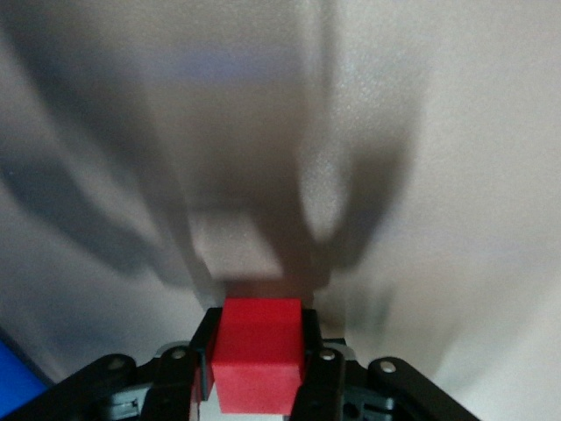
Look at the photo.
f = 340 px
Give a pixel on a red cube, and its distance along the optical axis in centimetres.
(259,354), 12.6 cm
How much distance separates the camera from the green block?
Not found.
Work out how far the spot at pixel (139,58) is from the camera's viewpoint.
Around 9.5 cm.
